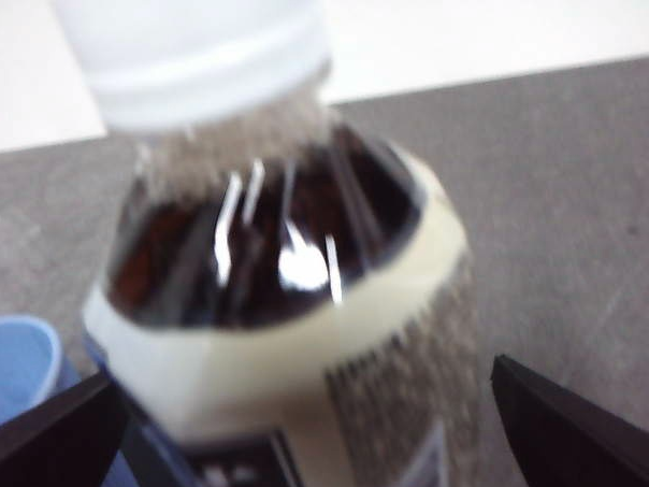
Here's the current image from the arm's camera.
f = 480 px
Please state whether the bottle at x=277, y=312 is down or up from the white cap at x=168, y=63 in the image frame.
down

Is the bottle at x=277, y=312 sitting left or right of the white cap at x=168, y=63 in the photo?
right

